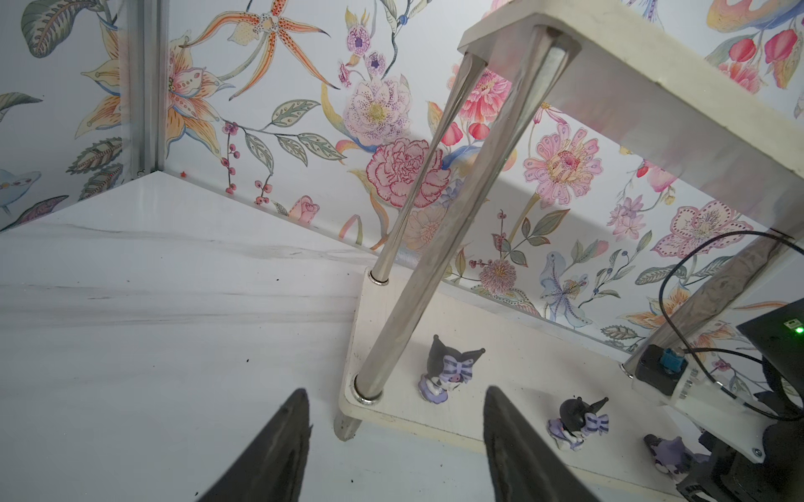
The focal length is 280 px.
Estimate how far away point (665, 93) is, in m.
0.134
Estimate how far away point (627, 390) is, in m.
0.435
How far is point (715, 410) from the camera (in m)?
0.260
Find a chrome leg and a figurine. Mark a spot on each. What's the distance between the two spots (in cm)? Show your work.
Chrome leg: pixel (473, 65), depth ≈ 26.3 cm
Figurine: pixel (450, 364), depth ≈ 24.8 cm
Difference in the image plane ≈ 25.7 cm
Depth difference = 26.3 - 24.8 = 1.5 cm
Total distance = sqrt(difference in the image plane^2 + depth difference^2) = sqrt(25.7^2 + 1.5^2) = 25.7 cm
